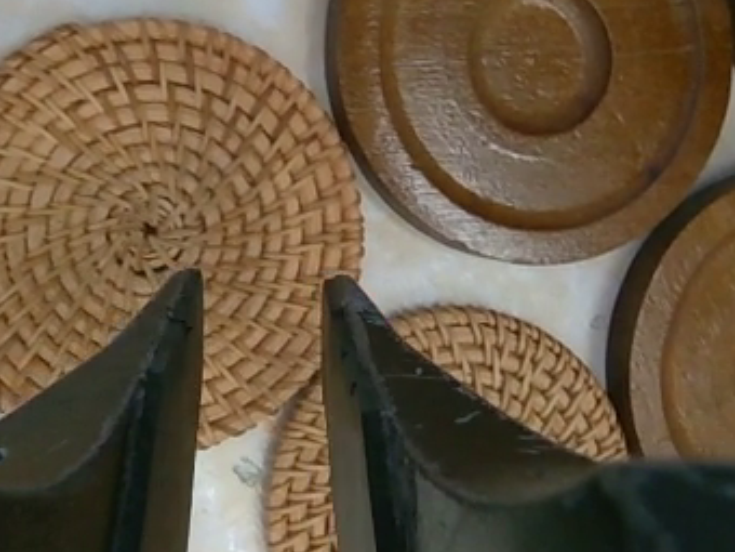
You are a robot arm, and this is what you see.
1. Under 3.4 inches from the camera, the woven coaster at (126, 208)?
No.
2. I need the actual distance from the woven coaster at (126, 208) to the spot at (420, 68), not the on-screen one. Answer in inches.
3.2 inches.
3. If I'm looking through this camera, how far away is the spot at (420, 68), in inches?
8.4 inches.
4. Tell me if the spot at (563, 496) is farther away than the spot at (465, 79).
No.
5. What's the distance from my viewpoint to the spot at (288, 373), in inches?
8.5 inches.
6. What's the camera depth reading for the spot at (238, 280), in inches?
8.2 inches.
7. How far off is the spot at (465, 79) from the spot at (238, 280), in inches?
3.0 inches.
